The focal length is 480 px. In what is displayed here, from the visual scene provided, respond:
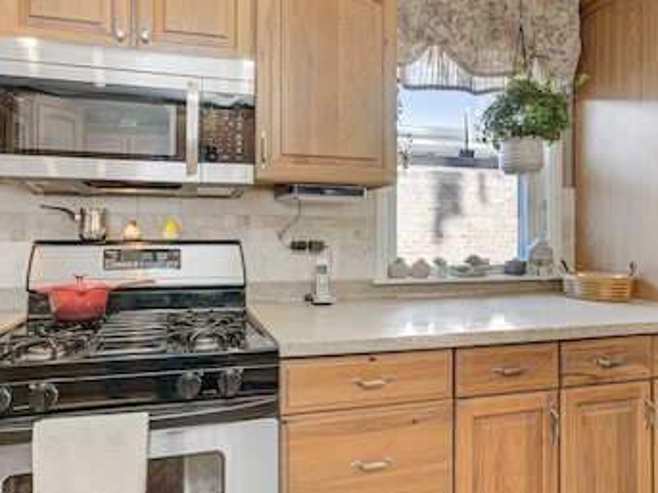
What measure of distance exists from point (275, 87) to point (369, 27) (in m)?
0.45

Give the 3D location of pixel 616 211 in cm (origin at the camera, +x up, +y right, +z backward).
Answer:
(17, 139, -248)

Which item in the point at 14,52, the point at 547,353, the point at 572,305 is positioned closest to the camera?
the point at 14,52

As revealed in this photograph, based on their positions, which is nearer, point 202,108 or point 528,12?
point 202,108

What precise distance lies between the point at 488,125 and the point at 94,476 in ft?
6.85

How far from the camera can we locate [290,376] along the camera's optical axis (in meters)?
1.40

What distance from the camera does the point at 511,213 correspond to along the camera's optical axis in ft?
8.78

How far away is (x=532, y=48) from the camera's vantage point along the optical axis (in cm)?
250

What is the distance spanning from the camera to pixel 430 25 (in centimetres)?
230

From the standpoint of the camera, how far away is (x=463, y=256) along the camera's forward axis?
2546 mm

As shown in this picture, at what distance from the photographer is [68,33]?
4.84 ft

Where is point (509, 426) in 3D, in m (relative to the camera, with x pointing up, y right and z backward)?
(-0.59, 0.58, -1.66)

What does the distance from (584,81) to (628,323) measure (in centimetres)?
126

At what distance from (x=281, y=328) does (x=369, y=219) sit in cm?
86

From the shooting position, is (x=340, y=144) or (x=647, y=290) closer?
(x=340, y=144)

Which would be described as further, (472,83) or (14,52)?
(472,83)

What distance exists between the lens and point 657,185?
229 centimetres

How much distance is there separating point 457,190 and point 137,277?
5.35 ft

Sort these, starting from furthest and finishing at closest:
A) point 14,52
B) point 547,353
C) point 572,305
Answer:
1. point 572,305
2. point 547,353
3. point 14,52

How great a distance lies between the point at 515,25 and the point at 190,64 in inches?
67.6

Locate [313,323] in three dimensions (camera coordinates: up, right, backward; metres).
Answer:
(-0.26, -0.06, -1.68)

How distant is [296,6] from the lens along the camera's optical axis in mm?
1740

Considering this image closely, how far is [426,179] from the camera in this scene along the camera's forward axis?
248 centimetres
